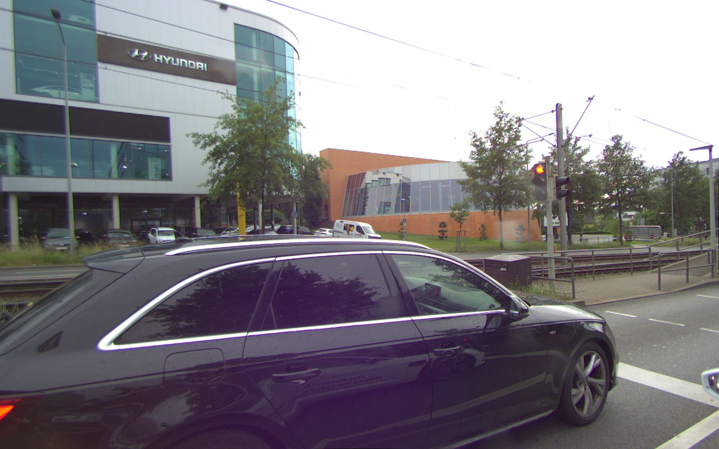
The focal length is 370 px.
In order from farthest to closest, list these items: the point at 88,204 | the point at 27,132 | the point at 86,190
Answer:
the point at 88,204 → the point at 86,190 → the point at 27,132

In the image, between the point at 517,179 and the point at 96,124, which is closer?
the point at 96,124

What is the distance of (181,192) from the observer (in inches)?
1382

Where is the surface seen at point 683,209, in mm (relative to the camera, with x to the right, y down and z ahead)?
(52145, -2777, 59728)

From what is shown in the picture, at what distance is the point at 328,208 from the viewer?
63.3 m

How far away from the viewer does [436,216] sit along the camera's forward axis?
53153 millimetres

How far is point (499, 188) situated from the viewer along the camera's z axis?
116 ft

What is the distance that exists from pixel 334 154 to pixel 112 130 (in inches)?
1508

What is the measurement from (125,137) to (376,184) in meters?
36.8

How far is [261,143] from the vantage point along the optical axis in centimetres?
2273

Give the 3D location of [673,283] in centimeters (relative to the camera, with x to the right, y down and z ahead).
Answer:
(854, 148, 1013)

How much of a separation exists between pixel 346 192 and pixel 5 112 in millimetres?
45411

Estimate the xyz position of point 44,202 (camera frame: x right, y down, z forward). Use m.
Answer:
(-29.81, -2.18, 34.59)

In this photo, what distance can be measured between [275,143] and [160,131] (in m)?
14.2

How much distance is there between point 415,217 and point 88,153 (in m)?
38.8

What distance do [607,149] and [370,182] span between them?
33122 millimetres

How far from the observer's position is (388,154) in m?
71.3

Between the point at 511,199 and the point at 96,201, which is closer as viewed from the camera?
the point at 511,199

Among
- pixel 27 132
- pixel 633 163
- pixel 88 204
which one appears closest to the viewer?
pixel 27 132

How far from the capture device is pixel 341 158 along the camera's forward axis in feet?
212

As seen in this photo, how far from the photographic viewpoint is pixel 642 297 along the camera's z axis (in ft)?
27.0

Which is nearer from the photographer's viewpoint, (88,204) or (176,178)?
(176,178)

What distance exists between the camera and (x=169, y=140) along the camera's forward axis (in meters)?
31.0
